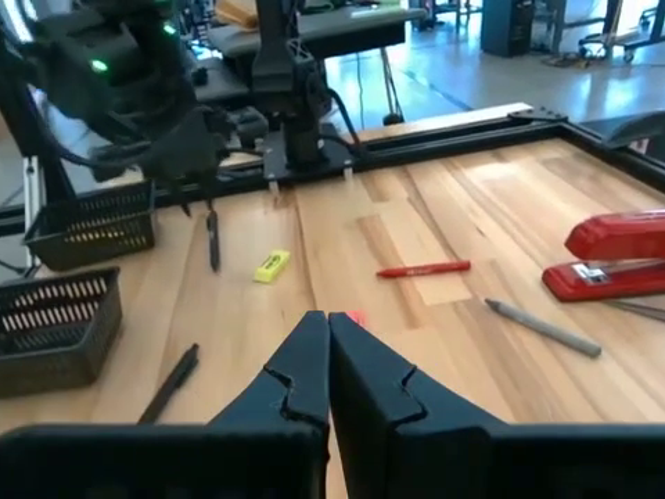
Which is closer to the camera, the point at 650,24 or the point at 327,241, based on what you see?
the point at 327,241

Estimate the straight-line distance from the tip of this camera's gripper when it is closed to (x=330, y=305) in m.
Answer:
0.305

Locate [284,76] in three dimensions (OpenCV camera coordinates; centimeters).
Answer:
(-6.1, -21.7, 56.3)

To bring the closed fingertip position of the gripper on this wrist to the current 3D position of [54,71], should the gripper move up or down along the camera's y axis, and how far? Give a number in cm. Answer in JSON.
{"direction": "up", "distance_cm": 15.8}

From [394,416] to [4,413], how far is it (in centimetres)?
40.3

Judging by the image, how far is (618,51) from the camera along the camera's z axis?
3854 mm

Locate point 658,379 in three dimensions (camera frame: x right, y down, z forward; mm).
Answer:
(212, 85, 315)

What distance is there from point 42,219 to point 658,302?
0.658 meters

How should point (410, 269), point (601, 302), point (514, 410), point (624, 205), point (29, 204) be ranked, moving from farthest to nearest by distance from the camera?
1. point (29, 204)
2. point (624, 205)
3. point (410, 269)
4. point (601, 302)
5. point (514, 410)

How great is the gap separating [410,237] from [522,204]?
13.9cm

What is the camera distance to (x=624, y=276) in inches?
15.13

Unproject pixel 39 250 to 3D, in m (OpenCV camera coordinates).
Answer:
(-0.344, 0.001, 0.493)

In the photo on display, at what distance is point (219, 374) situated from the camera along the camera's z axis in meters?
0.353

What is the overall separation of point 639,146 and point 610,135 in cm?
4.4

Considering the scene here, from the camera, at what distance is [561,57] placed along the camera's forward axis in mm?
3980

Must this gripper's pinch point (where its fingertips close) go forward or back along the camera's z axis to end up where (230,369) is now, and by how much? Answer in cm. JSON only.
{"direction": "forward", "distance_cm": 24.8}

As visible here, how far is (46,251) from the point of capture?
49.6 centimetres

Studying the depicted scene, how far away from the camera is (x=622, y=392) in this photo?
0.308m

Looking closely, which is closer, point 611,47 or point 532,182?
point 532,182

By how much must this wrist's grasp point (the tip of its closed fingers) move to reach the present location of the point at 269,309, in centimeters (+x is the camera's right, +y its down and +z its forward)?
(-5.9, 3.7, 30.7)

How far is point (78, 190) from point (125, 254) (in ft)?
0.661

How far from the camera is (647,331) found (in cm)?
35.1

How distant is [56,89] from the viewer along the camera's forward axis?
1.108 ft

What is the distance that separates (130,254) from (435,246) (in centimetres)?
36.0

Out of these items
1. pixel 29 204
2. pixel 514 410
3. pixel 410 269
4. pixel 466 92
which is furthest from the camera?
pixel 466 92

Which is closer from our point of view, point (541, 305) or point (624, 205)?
point (541, 305)

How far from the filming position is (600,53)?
151.38 inches
